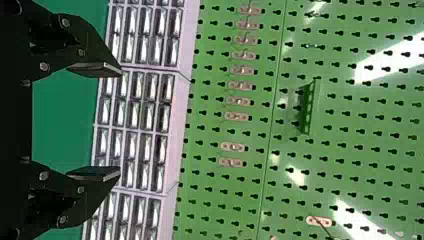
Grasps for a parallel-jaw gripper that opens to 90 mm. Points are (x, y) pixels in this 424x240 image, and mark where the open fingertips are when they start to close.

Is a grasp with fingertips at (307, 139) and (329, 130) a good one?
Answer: No

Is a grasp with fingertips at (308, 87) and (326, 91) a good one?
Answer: No

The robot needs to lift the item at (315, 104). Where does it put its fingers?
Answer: [[301, 101], [322, 102]]

